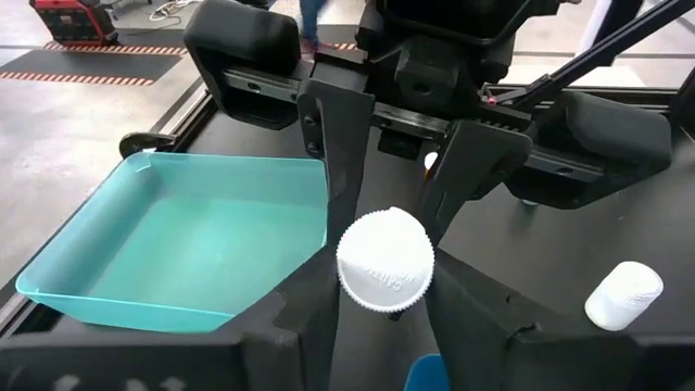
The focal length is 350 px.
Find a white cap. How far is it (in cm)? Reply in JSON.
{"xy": [387, 261], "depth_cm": 9.2}
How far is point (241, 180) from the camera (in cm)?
41.0
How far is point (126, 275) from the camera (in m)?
0.366
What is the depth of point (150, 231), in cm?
40.7
